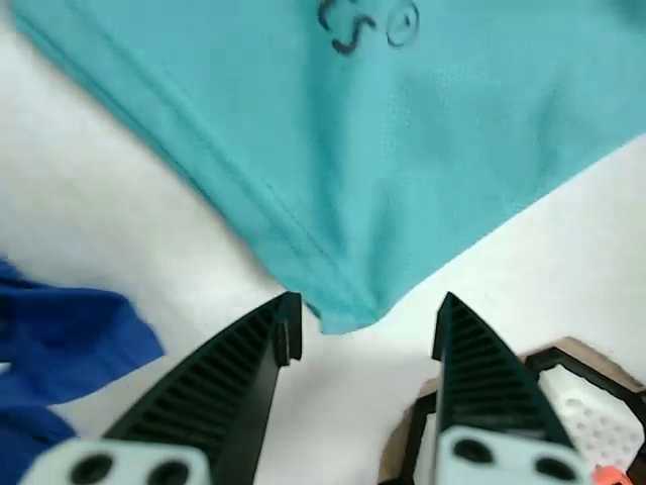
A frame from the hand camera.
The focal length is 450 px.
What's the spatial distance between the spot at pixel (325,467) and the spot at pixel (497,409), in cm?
Just about 17.6 cm.

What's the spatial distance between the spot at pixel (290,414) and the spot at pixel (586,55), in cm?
Just about 18.8 cm.

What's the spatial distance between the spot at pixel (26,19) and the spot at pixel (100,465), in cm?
Just about 13.0 cm.

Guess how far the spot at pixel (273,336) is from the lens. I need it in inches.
Around 4.5 in.

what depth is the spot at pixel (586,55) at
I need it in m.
Close to 0.149 m.

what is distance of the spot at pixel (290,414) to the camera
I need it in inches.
Close to 8.5 in.

